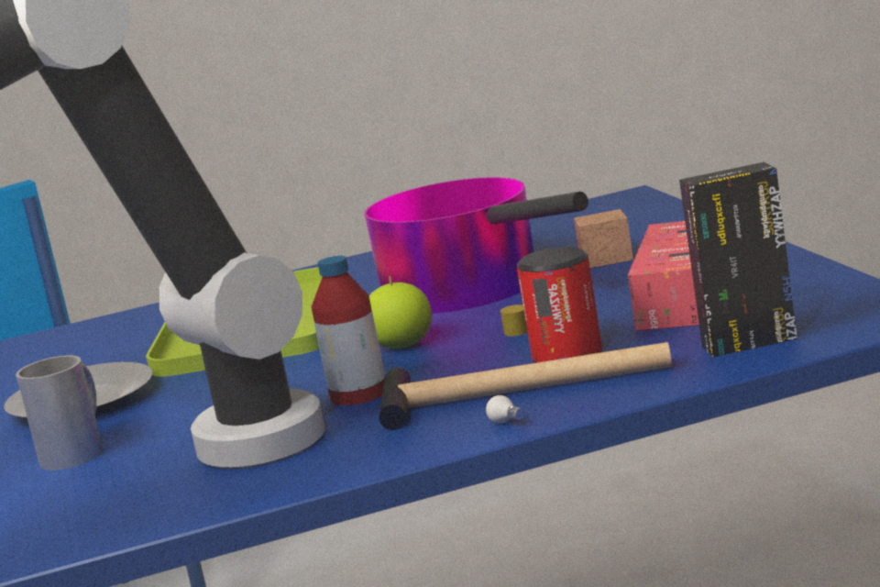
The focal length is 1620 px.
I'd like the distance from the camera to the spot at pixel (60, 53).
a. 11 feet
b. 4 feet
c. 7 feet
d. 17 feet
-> b
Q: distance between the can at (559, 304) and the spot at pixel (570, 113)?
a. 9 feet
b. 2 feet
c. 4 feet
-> a
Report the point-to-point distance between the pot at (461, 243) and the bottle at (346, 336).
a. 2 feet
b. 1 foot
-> b
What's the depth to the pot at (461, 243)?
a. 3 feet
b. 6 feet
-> b
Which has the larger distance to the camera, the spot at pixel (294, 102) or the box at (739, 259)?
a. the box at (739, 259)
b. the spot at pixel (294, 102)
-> b
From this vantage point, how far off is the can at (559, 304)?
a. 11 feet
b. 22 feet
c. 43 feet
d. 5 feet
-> d
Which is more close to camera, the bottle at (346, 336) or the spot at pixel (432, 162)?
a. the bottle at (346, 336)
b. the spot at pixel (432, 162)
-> a
